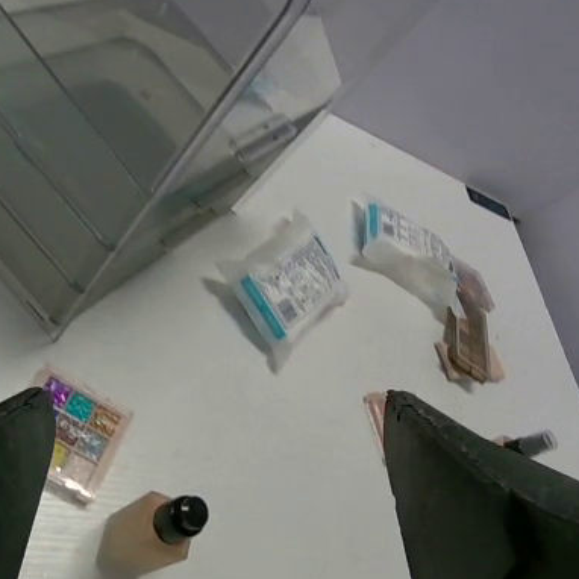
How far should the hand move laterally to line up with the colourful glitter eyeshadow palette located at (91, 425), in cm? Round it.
left by 9 cm
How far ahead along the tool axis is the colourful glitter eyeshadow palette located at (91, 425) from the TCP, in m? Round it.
0.13 m
